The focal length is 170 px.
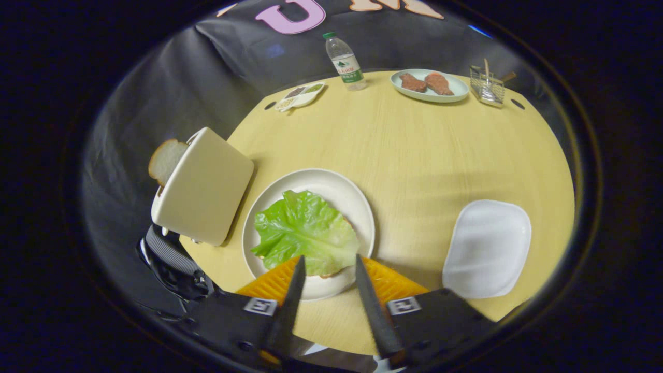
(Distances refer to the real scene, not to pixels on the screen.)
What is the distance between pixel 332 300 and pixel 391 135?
320 mm

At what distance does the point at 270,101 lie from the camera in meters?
0.61

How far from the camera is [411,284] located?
89 mm

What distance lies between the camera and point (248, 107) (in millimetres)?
727

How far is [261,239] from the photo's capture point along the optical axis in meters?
0.25

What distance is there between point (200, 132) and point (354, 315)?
428 mm

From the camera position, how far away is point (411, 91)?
0.951 feet

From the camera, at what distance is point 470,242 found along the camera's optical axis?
14.9cm

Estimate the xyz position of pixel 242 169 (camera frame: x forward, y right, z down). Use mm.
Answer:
(328, -204, -61)

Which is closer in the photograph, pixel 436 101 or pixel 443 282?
pixel 443 282

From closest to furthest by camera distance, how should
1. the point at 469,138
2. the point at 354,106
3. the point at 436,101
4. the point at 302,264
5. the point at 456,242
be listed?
the point at 302,264
the point at 456,242
the point at 469,138
the point at 436,101
the point at 354,106

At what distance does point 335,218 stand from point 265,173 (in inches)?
8.56

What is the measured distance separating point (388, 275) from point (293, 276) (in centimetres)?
6.9

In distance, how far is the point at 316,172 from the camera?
0.858 ft

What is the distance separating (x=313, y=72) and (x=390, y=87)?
460 millimetres

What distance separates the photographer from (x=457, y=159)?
0.22 metres

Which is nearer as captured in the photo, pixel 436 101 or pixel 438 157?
pixel 438 157

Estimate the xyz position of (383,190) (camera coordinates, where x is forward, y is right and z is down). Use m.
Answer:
(0.240, 0.069, -0.004)

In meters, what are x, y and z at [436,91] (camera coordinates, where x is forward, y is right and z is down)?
(0.284, 0.246, -0.283)

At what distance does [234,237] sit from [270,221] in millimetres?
129

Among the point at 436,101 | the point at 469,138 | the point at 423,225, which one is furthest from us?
the point at 436,101

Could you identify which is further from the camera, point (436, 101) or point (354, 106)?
point (354, 106)

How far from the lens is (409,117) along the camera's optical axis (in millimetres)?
293
